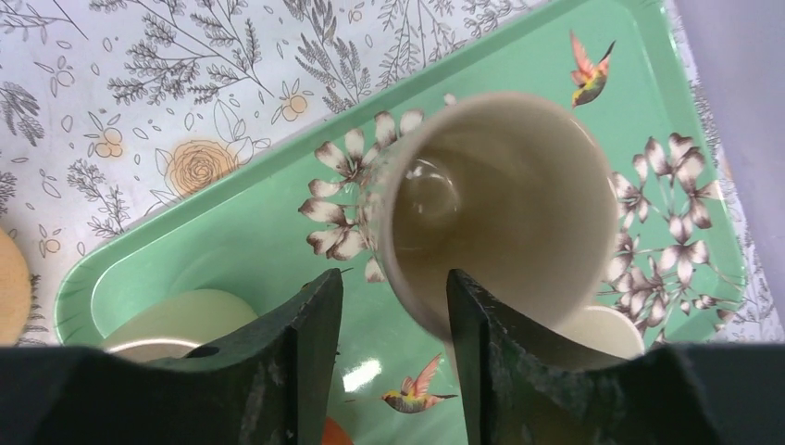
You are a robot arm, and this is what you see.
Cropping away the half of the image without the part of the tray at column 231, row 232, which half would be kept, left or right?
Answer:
Left.
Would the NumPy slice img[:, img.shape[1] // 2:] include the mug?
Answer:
Yes.
